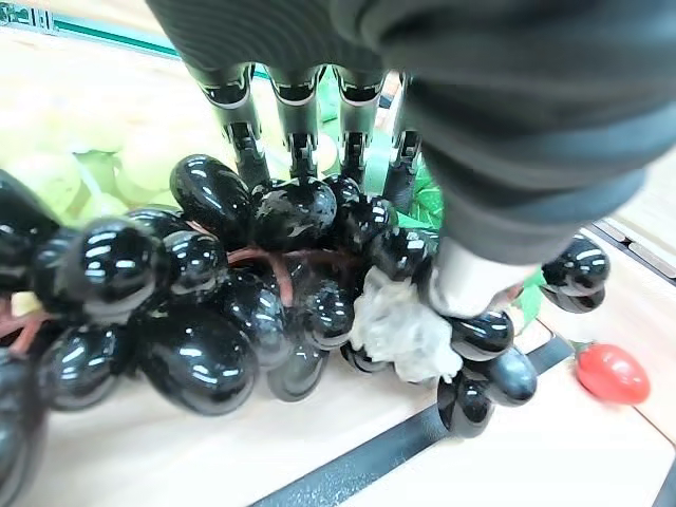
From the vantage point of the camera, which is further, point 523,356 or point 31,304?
point 523,356

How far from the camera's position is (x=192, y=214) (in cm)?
10.2

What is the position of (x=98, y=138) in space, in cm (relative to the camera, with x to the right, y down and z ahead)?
(-10.5, -5.7, 14.2)

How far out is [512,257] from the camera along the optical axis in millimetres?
72

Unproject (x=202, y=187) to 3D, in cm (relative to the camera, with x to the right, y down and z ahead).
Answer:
(-4.4, -2.6, 10.2)

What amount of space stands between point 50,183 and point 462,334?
149mm

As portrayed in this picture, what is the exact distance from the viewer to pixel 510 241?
6.7cm

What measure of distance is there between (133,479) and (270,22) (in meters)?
0.115

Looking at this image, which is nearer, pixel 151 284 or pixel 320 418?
pixel 151 284

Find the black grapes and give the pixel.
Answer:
(210,306)

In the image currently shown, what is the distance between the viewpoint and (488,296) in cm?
8.6

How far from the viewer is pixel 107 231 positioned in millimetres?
70

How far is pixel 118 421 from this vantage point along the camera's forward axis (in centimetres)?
10.0

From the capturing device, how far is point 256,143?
124 mm

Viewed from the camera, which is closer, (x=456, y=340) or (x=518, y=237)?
(x=518, y=237)

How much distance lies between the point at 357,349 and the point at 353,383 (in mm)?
32

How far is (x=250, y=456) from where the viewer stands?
0.337 feet

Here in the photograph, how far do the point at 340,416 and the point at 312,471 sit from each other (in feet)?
0.070
